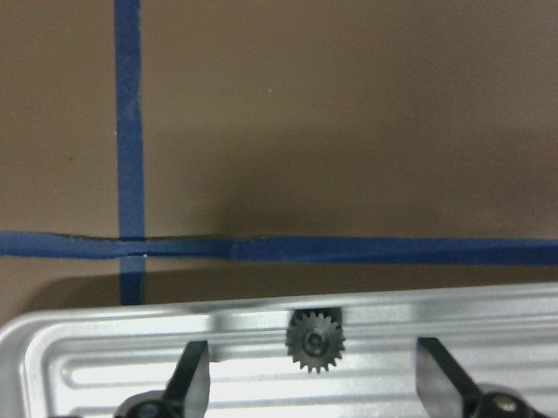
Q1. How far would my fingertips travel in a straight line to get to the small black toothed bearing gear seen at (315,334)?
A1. 0.7in

